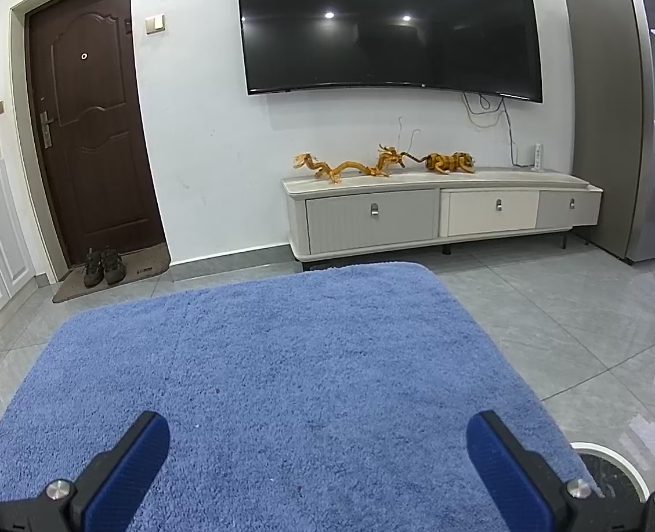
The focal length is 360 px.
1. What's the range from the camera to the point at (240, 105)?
143.1 cm
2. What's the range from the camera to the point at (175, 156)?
146.5 cm
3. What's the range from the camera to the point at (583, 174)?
179.7 cm
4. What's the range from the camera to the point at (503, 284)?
142.3 cm
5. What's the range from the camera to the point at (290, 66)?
133.4 cm
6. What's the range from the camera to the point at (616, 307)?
118.8 cm
